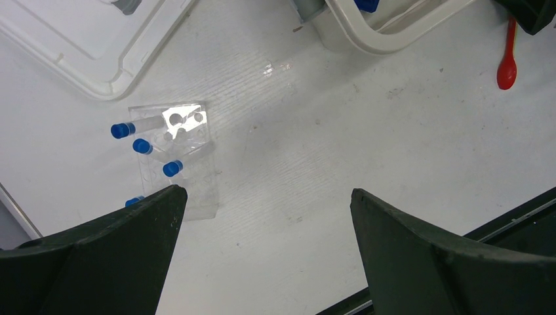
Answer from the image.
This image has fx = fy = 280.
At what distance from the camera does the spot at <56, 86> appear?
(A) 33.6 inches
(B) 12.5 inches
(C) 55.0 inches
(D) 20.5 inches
(B)
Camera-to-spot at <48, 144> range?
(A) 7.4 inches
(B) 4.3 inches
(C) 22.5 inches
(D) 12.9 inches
(D)
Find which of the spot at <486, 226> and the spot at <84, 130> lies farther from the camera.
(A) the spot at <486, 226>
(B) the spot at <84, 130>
(A)
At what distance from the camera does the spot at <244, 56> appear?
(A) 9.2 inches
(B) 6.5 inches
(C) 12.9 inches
(C)
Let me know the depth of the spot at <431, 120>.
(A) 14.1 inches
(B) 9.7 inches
(A)
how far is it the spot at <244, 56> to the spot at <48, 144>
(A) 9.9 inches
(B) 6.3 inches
(A)
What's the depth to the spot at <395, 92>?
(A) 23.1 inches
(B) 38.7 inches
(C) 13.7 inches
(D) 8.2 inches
(C)
